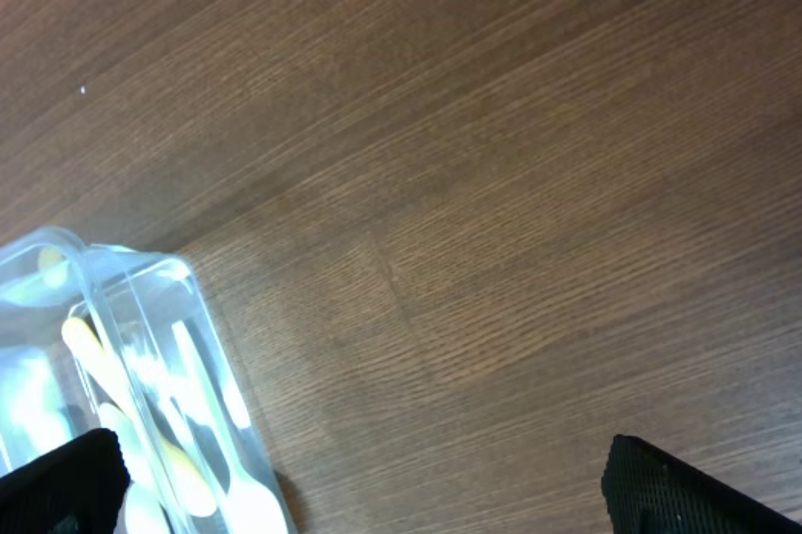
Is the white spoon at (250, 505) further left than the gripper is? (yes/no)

yes

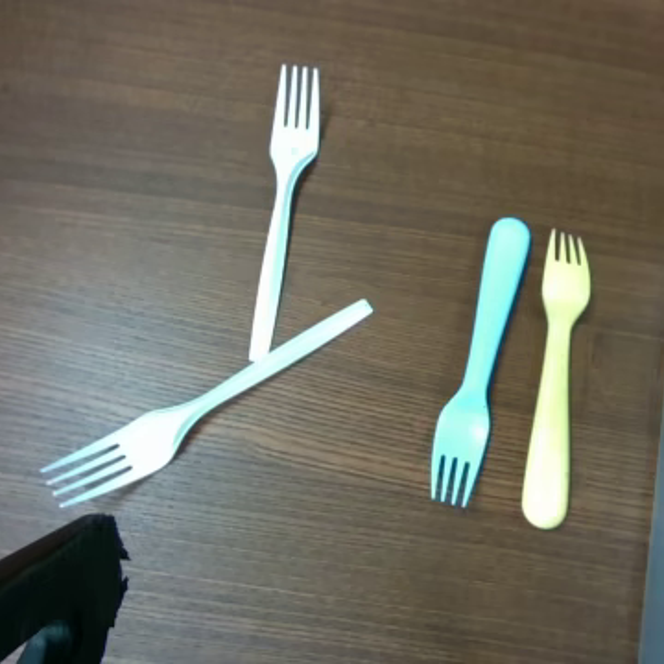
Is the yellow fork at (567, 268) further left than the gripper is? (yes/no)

no

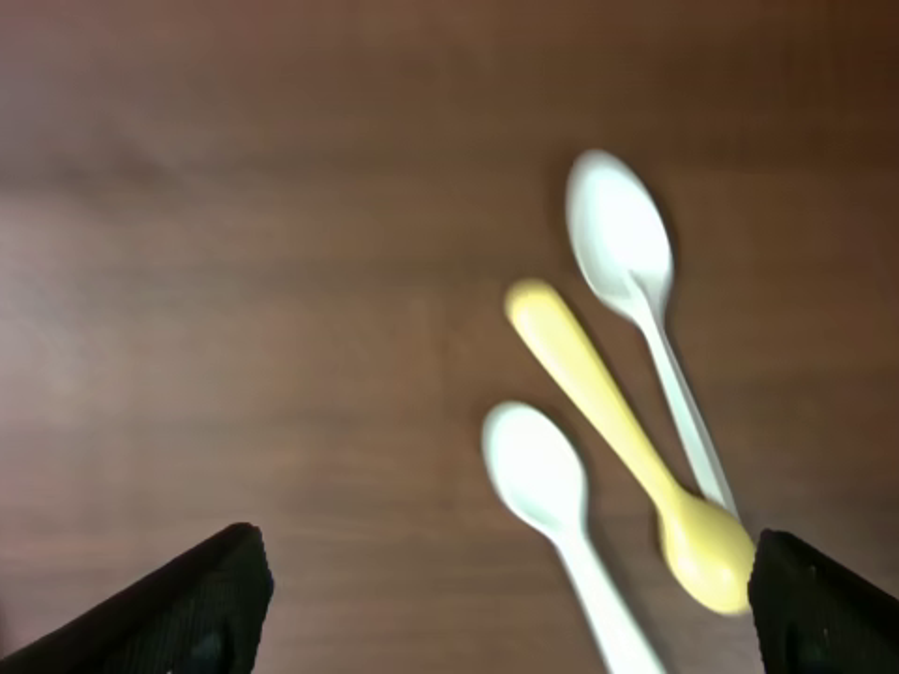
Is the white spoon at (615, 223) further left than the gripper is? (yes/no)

no

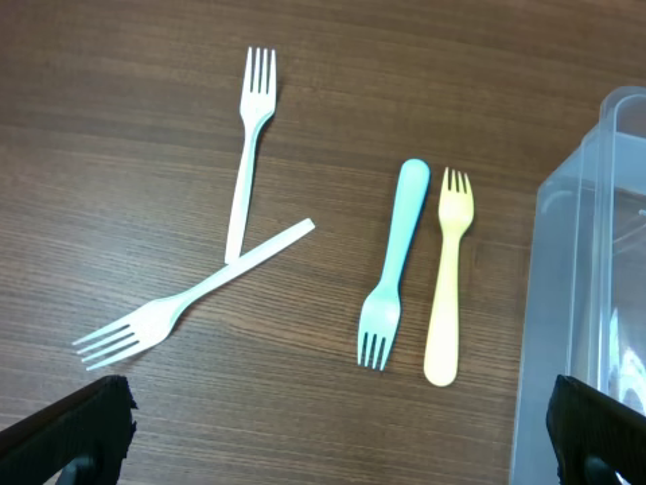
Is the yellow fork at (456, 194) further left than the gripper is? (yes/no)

no

